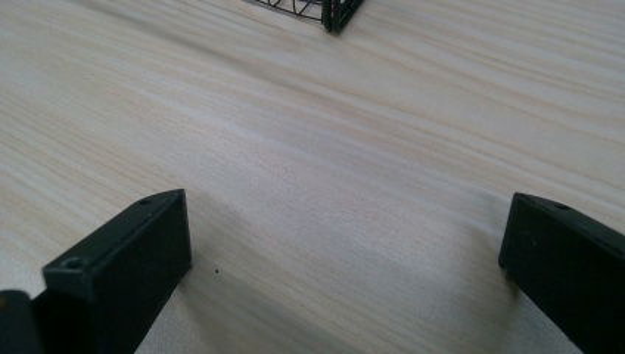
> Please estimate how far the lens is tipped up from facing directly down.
about 27 deg
